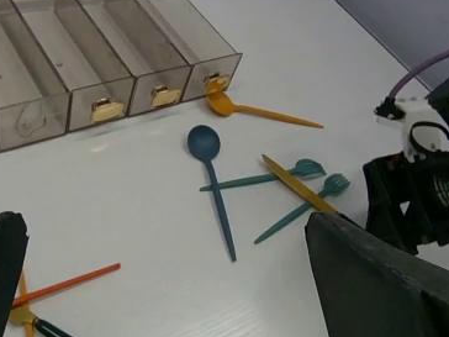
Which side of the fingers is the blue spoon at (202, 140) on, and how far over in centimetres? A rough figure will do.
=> Right 3 centimetres
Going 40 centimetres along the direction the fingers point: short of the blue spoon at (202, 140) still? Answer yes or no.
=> No
